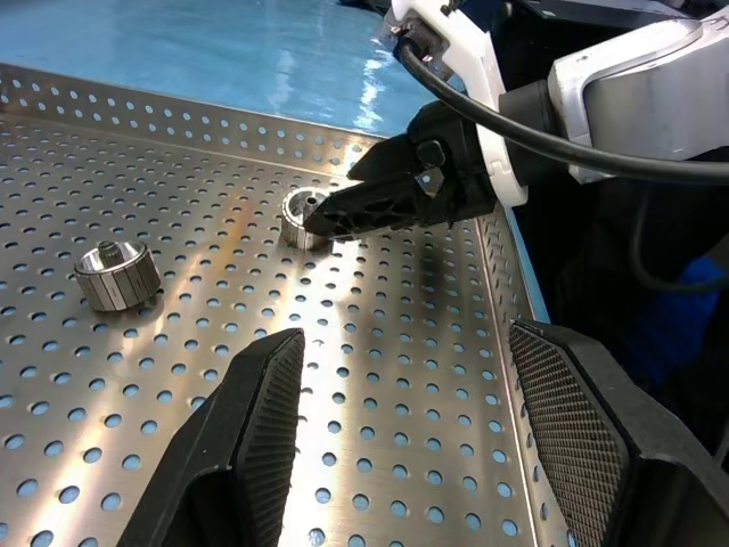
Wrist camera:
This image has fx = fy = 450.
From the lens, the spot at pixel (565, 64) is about 173 mm away.
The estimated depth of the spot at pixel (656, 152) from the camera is 160 mm.
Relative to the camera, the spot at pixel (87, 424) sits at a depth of 176 mm.
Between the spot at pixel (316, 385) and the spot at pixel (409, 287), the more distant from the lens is the spot at pixel (409, 287).
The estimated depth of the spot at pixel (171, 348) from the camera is 206 mm.
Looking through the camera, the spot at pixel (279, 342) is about 93 mm away.
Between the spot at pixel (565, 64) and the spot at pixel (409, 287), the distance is 137 mm.
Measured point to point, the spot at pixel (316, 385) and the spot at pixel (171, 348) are 69 mm apart.
